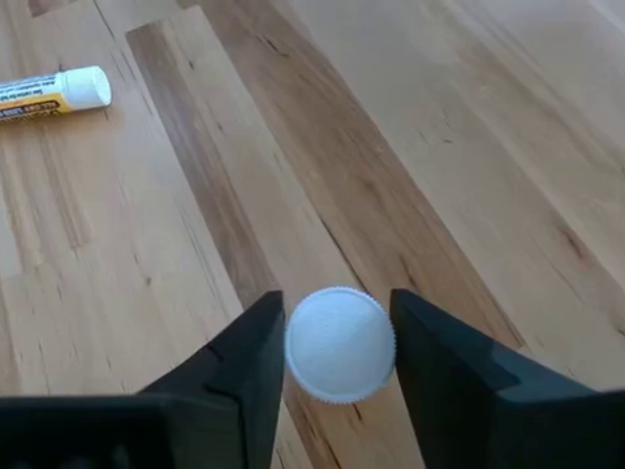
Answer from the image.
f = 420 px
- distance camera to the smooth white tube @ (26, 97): 7.6 inches
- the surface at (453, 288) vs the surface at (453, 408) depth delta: 3.7 inches
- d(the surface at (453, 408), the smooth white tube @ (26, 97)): 8.7 inches
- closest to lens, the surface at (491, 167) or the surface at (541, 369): The surface at (541, 369)
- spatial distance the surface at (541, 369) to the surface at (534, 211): 5.0 inches
